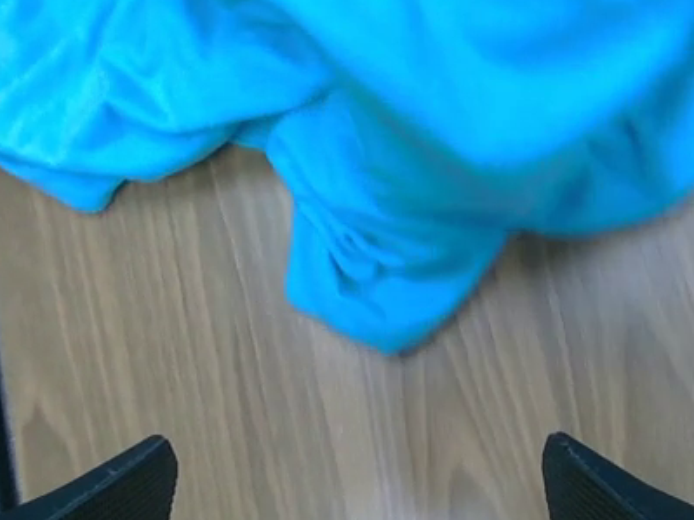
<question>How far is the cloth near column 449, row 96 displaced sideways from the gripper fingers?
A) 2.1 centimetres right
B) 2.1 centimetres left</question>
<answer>A</answer>
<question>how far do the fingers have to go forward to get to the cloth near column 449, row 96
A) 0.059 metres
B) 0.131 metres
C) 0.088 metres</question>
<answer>A</answer>
